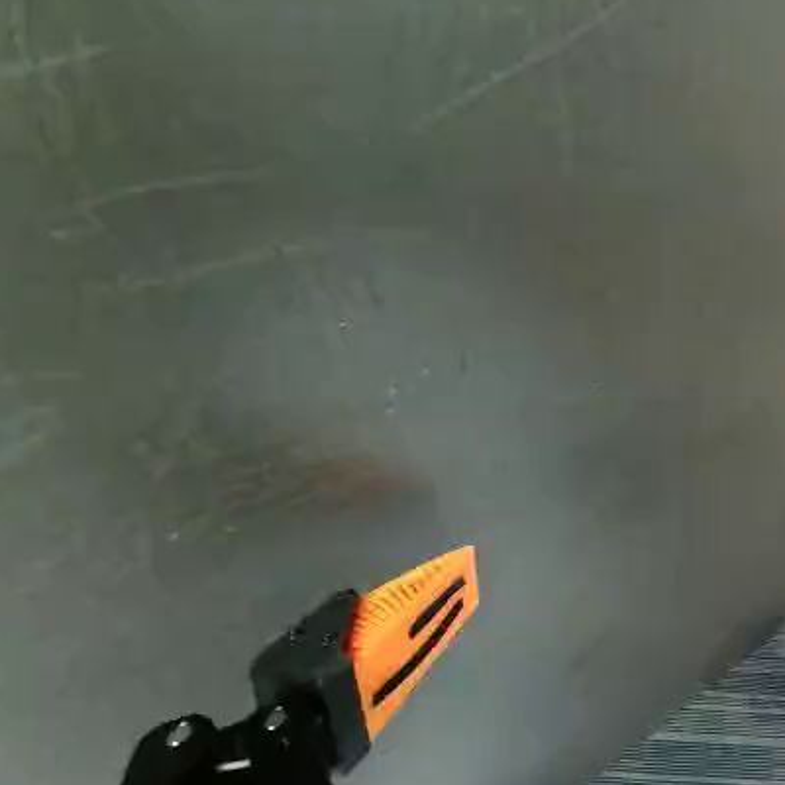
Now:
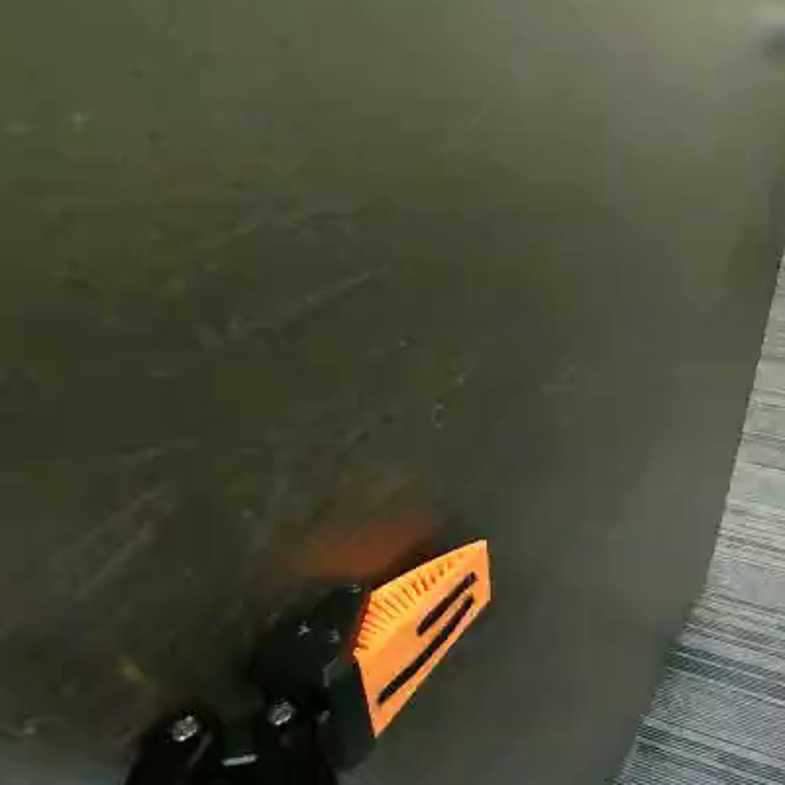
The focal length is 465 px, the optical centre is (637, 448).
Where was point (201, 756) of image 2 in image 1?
on the gripper
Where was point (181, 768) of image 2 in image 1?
on the gripper
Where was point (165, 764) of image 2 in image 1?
on the gripper
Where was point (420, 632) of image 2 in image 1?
on the gripper
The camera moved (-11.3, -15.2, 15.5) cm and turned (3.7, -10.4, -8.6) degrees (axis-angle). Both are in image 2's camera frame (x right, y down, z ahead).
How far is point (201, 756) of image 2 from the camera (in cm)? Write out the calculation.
In image 1: it moves with the camera, so can't triangulate
Depth: about 9.6 cm
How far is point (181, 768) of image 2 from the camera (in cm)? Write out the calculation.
In image 1: it moves with the camera, so can't triangulate
Depth: about 9.2 cm
